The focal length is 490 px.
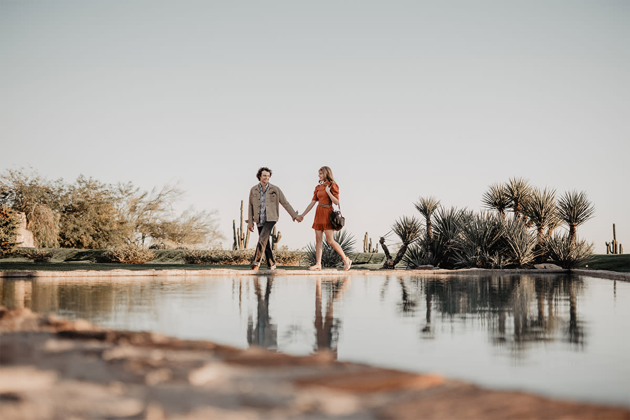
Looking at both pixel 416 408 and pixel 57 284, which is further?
pixel 57 284

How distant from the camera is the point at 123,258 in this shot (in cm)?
1719

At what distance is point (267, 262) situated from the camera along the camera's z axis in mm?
10969

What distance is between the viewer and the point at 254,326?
315 centimetres

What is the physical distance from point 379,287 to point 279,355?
197 inches

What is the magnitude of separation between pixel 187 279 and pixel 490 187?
32.9ft

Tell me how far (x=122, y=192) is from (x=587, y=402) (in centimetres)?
2881

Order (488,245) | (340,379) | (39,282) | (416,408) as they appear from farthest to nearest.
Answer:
(488,245) > (39,282) > (340,379) > (416,408)

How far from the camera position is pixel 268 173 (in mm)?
10414

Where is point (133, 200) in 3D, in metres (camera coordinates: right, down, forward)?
(-10.30, -0.55, 27.95)

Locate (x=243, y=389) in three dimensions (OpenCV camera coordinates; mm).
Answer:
(-223, 559, 1531)

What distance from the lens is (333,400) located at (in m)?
1.45

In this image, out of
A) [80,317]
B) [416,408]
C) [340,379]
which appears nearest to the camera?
[416,408]

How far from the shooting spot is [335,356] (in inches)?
88.7

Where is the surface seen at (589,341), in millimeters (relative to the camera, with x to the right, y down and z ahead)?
(1494, 716, 2682)

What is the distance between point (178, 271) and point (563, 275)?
8.28 meters

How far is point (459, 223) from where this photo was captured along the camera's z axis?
45.4 feet

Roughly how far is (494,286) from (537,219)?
308 inches

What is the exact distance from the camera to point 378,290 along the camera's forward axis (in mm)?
6461

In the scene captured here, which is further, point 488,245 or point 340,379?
point 488,245

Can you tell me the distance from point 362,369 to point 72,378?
3.32 feet

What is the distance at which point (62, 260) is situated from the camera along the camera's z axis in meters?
19.3

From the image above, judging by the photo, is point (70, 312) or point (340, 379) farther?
point (70, 312)
